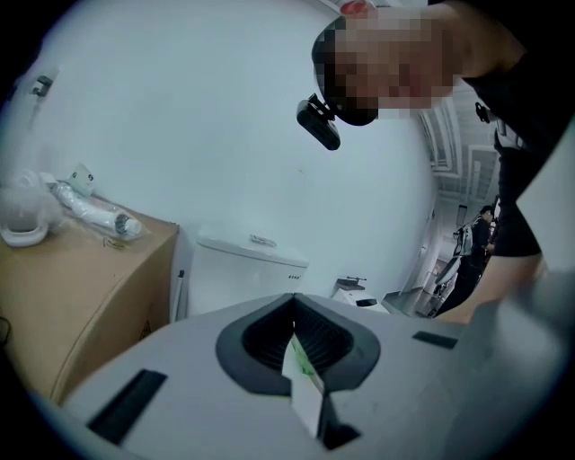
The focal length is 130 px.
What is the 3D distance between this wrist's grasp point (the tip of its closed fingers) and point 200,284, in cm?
33.3

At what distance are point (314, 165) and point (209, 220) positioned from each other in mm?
521

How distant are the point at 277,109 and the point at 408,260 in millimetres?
2391

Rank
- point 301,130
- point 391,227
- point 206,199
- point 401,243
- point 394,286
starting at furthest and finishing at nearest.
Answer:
point 394,286 > point 401,243 > point 391,227 > point 301,130 > point 206,199

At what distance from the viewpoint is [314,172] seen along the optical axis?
2.007ft

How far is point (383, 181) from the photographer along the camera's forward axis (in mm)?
871

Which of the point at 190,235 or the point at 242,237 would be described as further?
the point at 190,235

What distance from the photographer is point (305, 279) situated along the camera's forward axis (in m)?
0.755

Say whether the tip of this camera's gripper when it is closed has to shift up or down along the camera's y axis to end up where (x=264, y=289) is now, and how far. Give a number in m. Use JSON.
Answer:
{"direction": "down", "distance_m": 0.137}

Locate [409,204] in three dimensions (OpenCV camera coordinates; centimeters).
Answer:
(133.4, -27.5, 120.2)

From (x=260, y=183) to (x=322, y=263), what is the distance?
1.842ft

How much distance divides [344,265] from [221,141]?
3.205ft

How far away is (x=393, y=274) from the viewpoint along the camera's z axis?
144.5cm

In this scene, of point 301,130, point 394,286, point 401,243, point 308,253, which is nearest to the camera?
point 301,130

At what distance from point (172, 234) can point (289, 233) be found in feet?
1.547

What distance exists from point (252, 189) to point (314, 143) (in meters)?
0.369

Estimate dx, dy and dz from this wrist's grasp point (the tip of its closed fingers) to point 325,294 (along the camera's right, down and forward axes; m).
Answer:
(0.248, 0.405, 0.768)

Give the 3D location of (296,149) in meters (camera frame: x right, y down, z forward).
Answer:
(0.035, -0.353, 0.549)

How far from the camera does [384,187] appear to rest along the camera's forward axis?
35.06 inches

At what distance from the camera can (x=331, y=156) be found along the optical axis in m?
0.631

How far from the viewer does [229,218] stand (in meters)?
0.505

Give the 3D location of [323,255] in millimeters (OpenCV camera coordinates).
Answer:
(204, 156, 771)

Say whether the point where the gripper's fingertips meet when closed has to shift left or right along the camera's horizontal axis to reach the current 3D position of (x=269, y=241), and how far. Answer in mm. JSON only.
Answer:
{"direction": "left", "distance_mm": 73}

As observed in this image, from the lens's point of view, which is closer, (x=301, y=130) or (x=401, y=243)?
(x=301, y=130)

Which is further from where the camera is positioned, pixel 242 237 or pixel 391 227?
pixel 391 227

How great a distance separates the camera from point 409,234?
54.68 inches

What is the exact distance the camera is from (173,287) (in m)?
0.445
